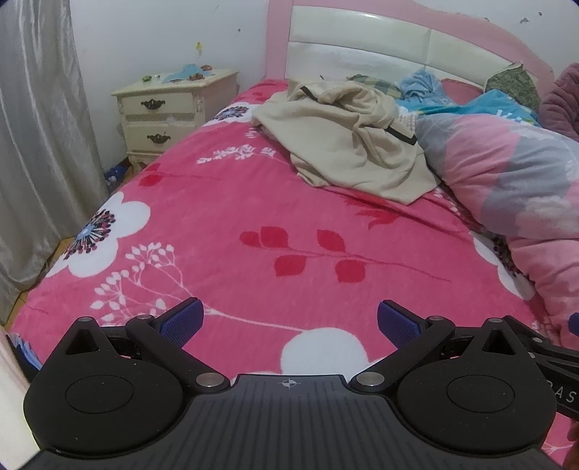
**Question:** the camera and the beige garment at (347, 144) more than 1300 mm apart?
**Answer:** No

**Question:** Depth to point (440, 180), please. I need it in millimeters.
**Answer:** I'd estimate 585 mm.

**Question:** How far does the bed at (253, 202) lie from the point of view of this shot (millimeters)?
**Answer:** Roughly 497 mm.

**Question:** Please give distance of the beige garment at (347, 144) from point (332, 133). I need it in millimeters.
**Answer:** Around 44 mm.

